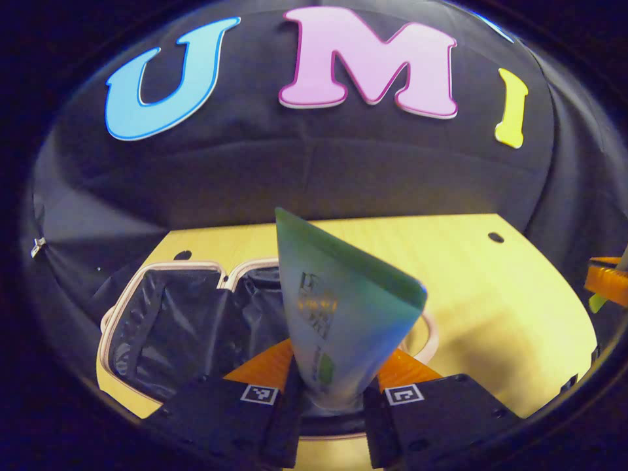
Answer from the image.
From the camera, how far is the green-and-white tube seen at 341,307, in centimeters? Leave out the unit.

5.8

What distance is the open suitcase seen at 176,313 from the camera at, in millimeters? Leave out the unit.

274

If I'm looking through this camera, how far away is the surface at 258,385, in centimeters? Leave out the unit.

6.9

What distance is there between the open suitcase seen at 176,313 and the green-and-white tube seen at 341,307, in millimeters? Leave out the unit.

347

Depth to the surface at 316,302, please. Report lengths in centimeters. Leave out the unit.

6.5

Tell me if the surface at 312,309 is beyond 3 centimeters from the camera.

Yes.

